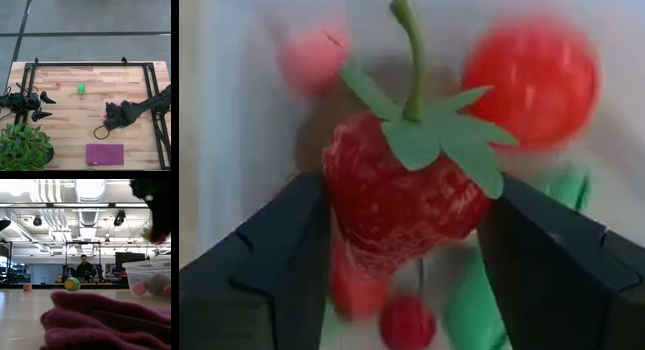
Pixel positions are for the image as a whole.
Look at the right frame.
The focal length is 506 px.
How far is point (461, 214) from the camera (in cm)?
9.0
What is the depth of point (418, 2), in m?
0.229
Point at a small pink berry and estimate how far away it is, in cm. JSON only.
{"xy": [312, 58], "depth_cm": 22.2}
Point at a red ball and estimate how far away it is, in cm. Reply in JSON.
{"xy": [531, 82], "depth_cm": 19.2}
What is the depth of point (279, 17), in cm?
22.1
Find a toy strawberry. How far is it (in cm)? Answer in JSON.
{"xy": [399, 185], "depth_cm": 8.8}
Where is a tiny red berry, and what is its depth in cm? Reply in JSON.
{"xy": [407, 324], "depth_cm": 21.5}
